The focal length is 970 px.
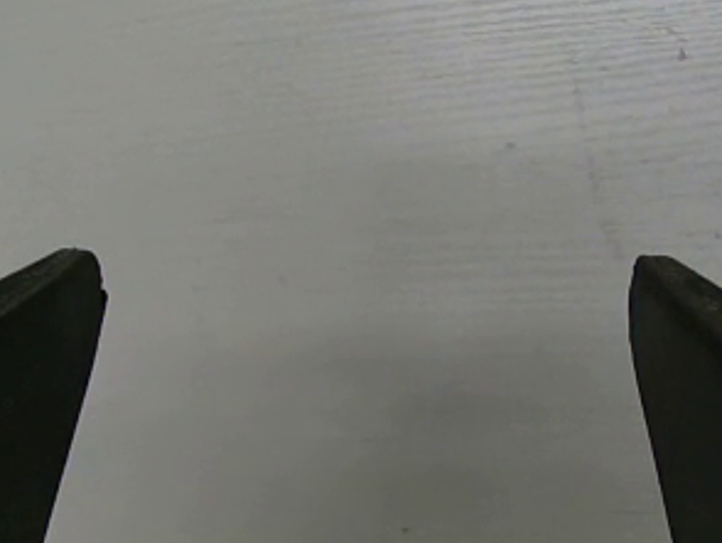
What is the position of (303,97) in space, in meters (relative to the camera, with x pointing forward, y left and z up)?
(0.306, 0.018, 0.056)

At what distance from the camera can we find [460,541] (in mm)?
311

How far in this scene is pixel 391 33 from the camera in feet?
0.979

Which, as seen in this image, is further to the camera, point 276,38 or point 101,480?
point 101,480

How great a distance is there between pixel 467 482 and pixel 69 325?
191 millimetres

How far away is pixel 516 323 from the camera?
0.300 meters

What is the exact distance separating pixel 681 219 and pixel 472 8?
0.091m

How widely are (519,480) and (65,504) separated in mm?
153

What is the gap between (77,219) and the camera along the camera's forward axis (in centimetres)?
32.6

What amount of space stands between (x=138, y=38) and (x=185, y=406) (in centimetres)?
12.2

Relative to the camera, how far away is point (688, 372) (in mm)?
119

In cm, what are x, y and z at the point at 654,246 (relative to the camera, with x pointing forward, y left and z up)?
(28.9, -8.9, 0.8)

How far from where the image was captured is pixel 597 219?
292mm

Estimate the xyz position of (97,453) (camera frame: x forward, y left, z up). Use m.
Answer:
(0.333, 0.088, -0.060)

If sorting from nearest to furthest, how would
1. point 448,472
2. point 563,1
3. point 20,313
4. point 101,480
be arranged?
point 20,313 < point 563,1 < point 448,472 < point 101,480

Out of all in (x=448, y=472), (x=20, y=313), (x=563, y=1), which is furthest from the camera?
(x=448, y=472)

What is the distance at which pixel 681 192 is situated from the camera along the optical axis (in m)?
0.286

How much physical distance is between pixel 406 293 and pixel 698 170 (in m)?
0.097

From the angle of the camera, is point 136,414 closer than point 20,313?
No

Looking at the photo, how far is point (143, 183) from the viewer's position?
1.050ft

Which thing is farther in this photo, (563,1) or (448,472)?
(448,472)

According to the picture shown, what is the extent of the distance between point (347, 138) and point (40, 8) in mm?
115

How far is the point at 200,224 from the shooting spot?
317mm
